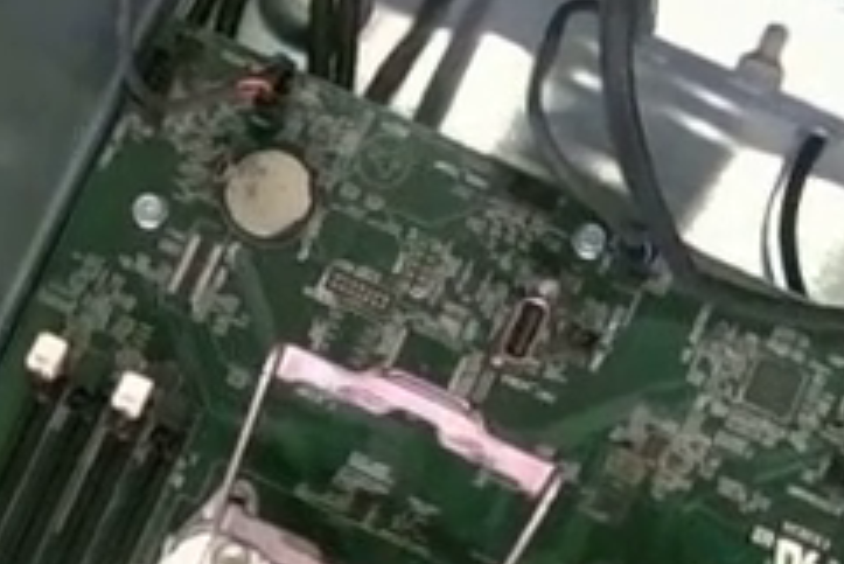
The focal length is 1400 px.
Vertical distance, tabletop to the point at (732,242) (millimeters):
0
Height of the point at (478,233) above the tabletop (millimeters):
16
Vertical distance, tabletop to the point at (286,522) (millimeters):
17
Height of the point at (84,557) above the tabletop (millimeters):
20
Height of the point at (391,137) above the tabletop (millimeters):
16
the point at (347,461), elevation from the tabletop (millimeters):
17
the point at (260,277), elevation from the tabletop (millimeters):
17
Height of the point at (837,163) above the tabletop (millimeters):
0
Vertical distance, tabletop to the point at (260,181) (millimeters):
23
